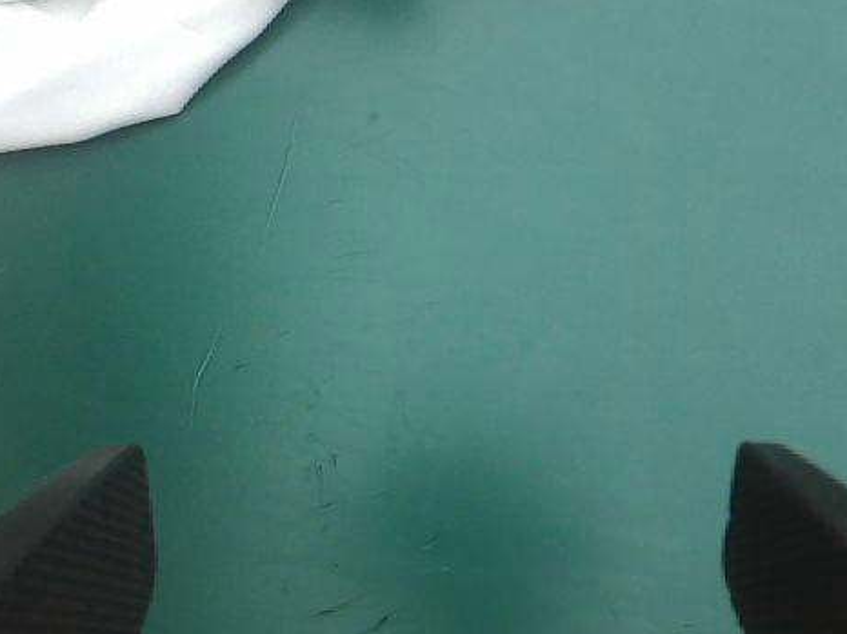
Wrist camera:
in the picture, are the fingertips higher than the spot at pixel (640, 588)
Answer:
Yes.
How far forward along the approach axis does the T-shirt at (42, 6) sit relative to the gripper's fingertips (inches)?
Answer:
10.2 inches.
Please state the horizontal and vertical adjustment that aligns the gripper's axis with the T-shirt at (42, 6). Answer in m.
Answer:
Left 0.149 meters and up 0.046 meters.
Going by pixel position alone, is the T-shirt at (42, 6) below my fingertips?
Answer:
No.
